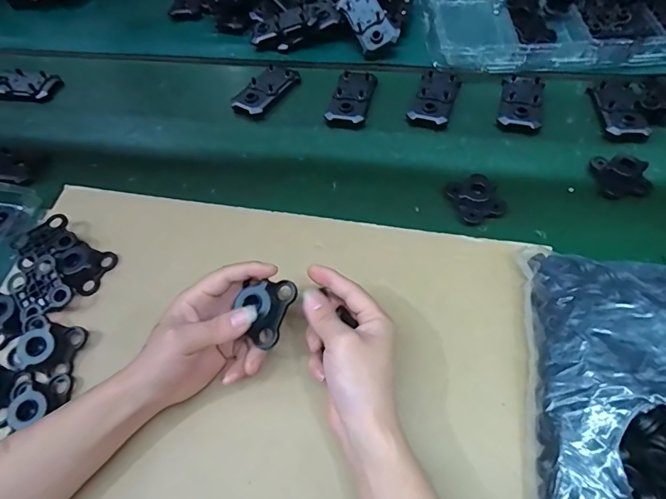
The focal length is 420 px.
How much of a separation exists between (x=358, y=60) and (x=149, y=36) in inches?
15.82

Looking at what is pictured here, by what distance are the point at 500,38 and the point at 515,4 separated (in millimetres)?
71

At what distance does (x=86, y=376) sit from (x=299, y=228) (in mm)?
246

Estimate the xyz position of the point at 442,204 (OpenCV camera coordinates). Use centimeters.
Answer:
(12.5, -5.1, 47.7)

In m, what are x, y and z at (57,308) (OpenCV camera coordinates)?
(-0.271, 0.059, 0.429)

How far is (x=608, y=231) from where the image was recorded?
0.45 meters

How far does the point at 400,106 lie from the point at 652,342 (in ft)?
1.31

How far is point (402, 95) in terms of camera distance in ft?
1.90

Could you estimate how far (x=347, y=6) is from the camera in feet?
2.09

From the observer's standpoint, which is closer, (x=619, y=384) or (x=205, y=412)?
(x=619, y=384)

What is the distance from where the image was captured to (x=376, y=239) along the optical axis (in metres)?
0.44

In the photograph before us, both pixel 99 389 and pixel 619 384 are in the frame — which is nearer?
pixel 619 384

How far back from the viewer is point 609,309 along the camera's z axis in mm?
324

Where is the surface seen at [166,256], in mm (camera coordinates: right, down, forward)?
(-179, 8, 464)

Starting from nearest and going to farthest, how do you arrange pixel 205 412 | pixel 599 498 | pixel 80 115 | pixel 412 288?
pixel 599 498, pixel 205 412, pixel 412 288, pixel 80 115

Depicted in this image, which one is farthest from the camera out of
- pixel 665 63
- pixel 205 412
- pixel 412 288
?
pixel 665 63

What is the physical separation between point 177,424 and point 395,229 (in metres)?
0.27

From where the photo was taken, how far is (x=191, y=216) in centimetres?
48.1

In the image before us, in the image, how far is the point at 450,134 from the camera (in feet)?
1.78

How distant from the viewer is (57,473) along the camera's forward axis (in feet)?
1.05

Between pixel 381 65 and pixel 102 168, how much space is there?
0.41 meters

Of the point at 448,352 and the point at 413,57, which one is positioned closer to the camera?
the point at 448,352

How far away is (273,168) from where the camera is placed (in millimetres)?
539
